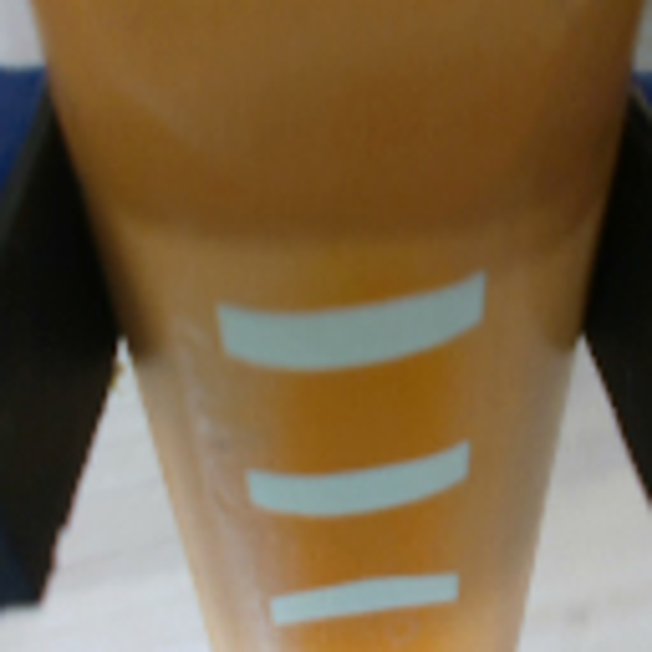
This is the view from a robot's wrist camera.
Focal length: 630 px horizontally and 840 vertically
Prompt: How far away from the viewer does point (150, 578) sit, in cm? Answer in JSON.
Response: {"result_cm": 13.4}

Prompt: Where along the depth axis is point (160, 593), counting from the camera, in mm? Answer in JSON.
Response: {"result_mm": 136}

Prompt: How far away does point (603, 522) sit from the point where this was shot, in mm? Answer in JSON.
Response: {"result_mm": 139}

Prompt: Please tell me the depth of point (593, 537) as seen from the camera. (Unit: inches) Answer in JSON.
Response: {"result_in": 5.6}

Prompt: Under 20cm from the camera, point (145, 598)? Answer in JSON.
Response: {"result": true}

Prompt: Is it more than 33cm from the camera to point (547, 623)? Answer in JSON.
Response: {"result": false}

